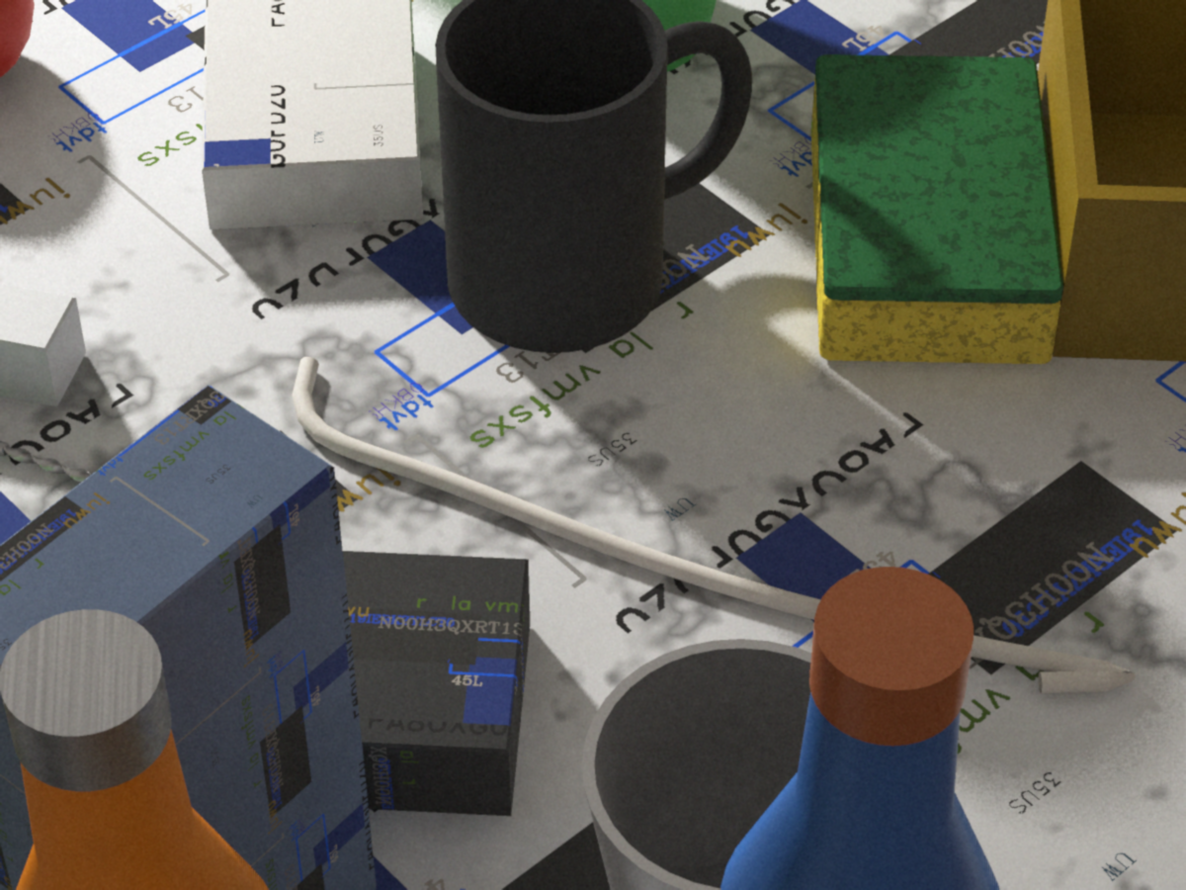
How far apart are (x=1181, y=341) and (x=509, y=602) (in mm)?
243

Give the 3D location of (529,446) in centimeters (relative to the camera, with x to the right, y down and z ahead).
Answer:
(-2.0, 0.0, 89.3)

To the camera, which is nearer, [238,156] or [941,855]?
[941,855]

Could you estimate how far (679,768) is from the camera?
2.481ft

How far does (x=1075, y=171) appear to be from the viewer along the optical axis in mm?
878

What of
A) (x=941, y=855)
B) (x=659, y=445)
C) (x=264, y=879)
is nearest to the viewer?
(x=941, y=855)

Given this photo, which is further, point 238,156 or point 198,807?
point 238,156

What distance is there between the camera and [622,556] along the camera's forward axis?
0.858 metres

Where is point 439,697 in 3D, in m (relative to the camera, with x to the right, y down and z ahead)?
(-0.042, 0.069, 0.789)

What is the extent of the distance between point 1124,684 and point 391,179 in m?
0.292

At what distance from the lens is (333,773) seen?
731 mm

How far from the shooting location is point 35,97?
1.006m

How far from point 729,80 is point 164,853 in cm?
42.3

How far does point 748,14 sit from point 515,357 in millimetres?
189

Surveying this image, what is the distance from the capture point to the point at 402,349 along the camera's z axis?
3.025 ft

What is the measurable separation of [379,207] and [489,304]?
0.219ft

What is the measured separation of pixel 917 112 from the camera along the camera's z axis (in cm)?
94.8

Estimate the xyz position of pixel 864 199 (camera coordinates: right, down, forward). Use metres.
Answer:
(0.086, -0.078, 0.920)

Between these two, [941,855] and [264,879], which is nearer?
[941,855]

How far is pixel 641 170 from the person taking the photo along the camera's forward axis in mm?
882

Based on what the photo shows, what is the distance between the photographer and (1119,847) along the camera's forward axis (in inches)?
31.17

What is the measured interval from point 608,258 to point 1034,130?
15.2cm

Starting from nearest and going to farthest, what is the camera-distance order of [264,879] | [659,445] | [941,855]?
[941,855] → [264,879] → [659,445]
